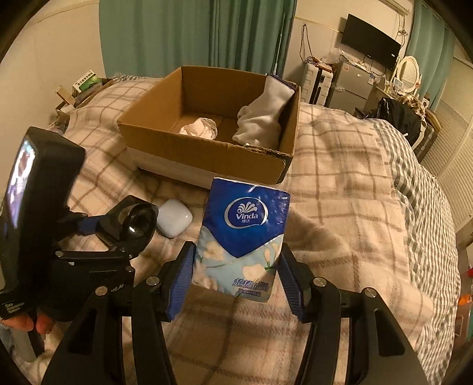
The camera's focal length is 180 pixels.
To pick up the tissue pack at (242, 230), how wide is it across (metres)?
about 0.051 metres

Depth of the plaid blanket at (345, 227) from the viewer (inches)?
about 7.0 inches

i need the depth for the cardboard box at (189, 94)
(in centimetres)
about 31.8 centimetres

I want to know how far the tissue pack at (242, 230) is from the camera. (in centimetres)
about 10.9 centimetres

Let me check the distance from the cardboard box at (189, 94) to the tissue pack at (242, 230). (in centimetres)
about 32.6 centimetres

